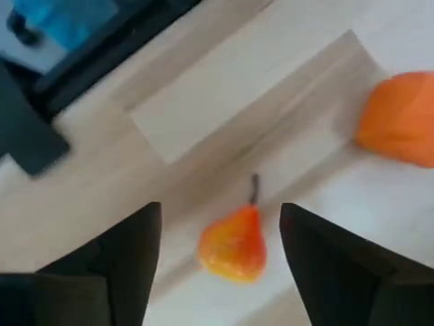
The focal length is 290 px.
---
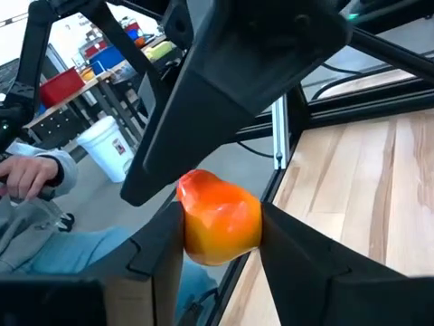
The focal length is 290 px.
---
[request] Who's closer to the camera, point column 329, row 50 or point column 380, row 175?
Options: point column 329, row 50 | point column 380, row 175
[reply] point column 329, row 50
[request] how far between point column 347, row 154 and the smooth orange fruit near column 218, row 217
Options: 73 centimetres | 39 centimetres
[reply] 39 centimetres
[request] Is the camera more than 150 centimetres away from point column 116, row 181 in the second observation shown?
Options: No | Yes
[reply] Yes
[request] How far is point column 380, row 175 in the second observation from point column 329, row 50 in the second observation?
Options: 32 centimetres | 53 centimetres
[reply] 32 centimetres
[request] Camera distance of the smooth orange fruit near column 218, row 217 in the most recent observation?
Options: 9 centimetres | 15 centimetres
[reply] 9 centimetres
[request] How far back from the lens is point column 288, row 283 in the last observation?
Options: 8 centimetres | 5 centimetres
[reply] 8 centimetres
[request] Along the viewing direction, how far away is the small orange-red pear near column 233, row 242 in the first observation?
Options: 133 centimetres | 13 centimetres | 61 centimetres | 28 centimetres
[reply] 13 centimetres
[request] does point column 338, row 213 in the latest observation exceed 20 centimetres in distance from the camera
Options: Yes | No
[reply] Yes
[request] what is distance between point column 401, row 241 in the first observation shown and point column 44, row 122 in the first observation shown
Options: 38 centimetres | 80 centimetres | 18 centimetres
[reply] 18 centimetres
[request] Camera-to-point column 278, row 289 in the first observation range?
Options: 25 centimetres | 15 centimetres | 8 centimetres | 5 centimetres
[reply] 15 centimetres
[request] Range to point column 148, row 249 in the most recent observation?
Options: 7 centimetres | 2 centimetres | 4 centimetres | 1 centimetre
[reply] 7 centimetres
